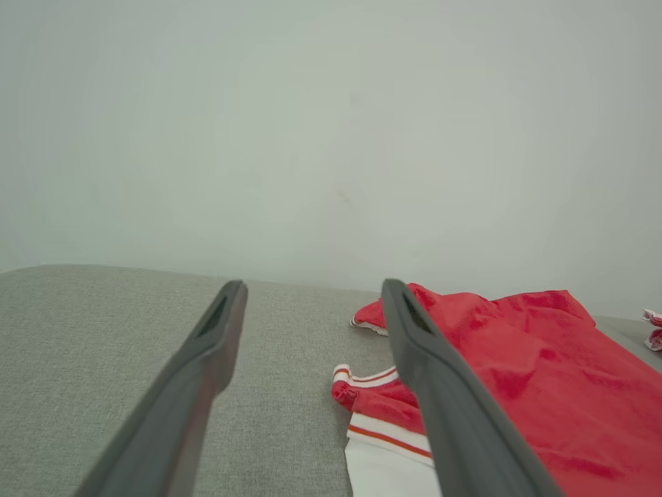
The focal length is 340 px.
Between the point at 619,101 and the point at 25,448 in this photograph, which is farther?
the point at 619,101

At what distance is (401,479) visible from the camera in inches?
8.32

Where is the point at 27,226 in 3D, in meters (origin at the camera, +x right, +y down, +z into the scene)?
(-0.520, -0.038, 0.533)

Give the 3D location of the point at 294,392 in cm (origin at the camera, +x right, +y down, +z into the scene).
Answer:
(-2.8, 11.0, 26.1)

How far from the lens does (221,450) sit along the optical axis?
0.21 m

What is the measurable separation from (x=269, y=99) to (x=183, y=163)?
174 millimetres

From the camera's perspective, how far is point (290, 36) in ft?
1.60

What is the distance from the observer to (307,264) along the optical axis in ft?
2.11

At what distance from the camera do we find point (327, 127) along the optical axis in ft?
1.80

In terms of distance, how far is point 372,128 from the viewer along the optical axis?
561mm

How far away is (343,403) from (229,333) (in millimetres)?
185

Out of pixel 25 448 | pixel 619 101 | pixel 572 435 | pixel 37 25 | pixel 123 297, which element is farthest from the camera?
pixel 619 101

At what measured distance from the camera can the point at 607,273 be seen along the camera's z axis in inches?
30.34

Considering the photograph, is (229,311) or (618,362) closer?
(229,311)

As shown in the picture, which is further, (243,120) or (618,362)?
(243,120)

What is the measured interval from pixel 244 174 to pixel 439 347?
52.7 cm

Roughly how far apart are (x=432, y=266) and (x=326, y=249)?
0.709 ft

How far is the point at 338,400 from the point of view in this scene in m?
0.25

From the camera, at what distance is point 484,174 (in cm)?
62.8

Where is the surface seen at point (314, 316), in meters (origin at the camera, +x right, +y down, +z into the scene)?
(-0.019, 0.074, 0.371)

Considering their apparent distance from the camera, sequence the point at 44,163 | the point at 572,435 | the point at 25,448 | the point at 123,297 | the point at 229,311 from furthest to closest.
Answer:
1. the point at 44,163
2. the point at 123,297
3. the point at 572,435
4. the point at 25,448
5. the point at 229,311

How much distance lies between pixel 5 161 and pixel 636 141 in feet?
3.61

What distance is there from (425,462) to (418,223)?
47.2 centimetres
